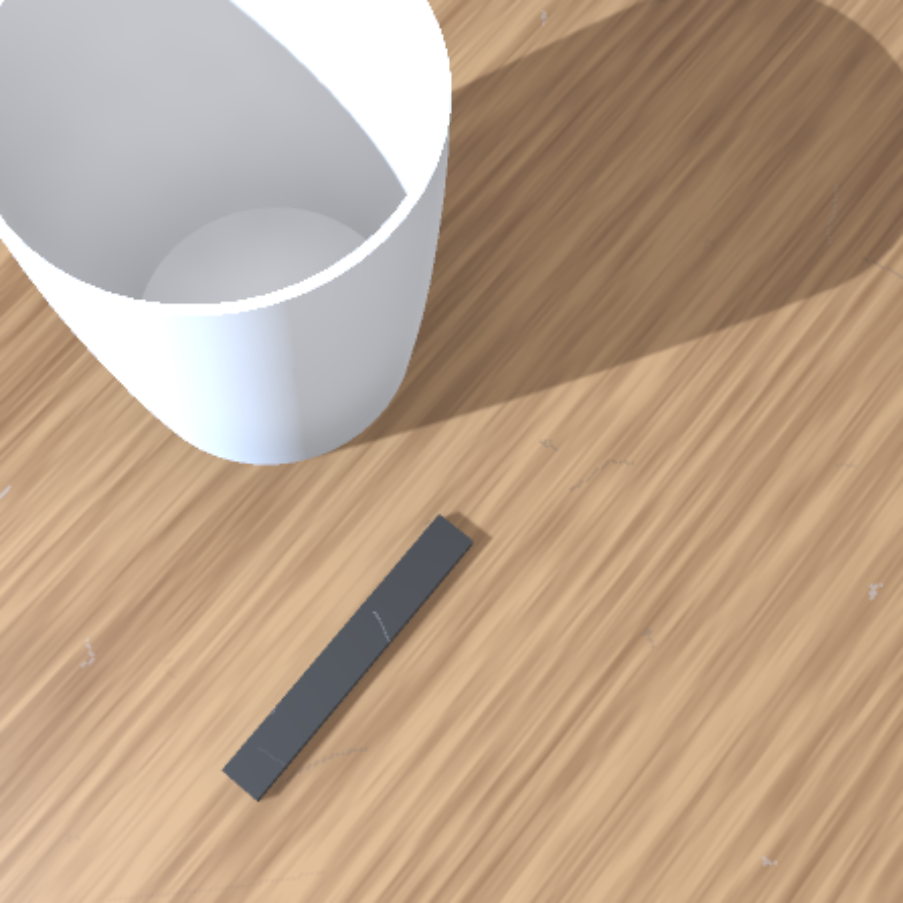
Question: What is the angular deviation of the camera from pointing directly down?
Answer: approx. 19 deg

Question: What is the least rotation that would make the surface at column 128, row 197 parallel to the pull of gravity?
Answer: approx. 6 deg

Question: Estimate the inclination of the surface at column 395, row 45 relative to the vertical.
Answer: approx. 2 deg

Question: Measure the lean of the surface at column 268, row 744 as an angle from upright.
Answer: approx. 90 deg

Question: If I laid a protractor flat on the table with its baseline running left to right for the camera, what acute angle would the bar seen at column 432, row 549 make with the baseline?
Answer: approx. 51 deg

